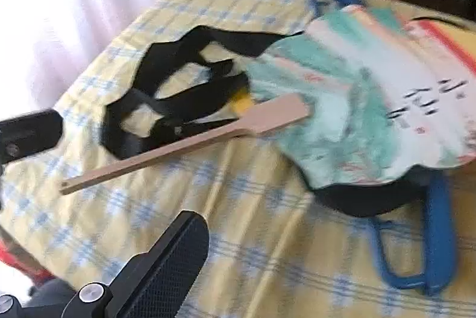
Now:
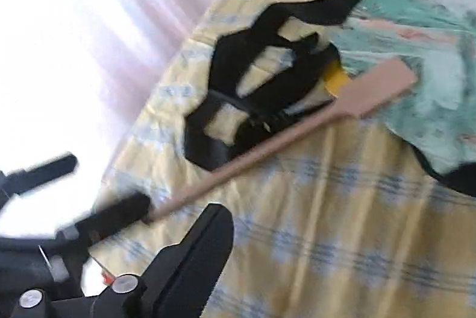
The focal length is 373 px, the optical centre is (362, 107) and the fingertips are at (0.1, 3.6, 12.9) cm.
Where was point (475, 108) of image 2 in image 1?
[352, 144]
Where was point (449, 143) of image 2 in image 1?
[327, 167]
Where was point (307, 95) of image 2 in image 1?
[216, 110]
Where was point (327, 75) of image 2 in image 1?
[236, 97]
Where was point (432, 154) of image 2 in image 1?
[311, 173]
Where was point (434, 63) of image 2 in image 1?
[326, 103]
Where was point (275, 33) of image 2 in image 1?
[197, 52]
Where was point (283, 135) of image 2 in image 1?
[191, 140]
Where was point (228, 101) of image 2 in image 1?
[146, 101]
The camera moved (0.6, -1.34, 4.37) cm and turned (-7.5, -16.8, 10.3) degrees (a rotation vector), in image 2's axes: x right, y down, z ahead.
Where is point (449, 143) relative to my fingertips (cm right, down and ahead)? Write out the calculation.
In image 1: (327, 167)
Lens distortion: small
With the camera's turn undone = (327, 167) rotated by (7.5, 16.8, -10.3) degrees = (444, 114)
Parallax in y = 114 − 143 = -29 px
Pixels from centre = 114 − 107 = 7 px
Depth = (focal length × move down − pixels from centre × move ahead) ÷ parallax = (373 × (-1.34) − 7 × 4.37) ÷ (-29) = (-499.82 − 30.59) ÷ (-29) = -530.41 ÷ (-29) = 18.3 cm
Right of the camera = (x − centre x) × depth ÷ focal length = (449 − 362) × 18.3 ÷ 373 = 4.3 cm
Down from the camera = (y − centre y) × depth ÷ focal length = (143 − 107) × 18.3 ÷ 373 = 1.8 cm
From the fingertips = (right, down, depth) − fingertips = (4.3, 1.8, 18.3) − (0.1, 3.6, 12.9) = (4.2, -1.8, 5.4) cm
Would closing now pinch that exact spot? no
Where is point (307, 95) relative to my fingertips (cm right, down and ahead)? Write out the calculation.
In image 1: (216, 110)
Lens distortion: too large to triangulate
Depth ≈ 24.3 cm
Right of the camera = (x − centre x) × depth ÷ focal length = (307 − 362) × 24.3 ÷ 373 = -3.6 cm
Down from the camera = (y − centre y) × depth ÷ focal length = (95 − 107) × 24.3 ÷ 373 = -0.8 cm
From the fingertips = (right, down, depth) − fingertips = (-3.6, -0.8, 24.3) − (0.1, 3.6, 12.9) = (-3.7, -4.4, 11.4) cm
Would closing now pinch that exact spot? no
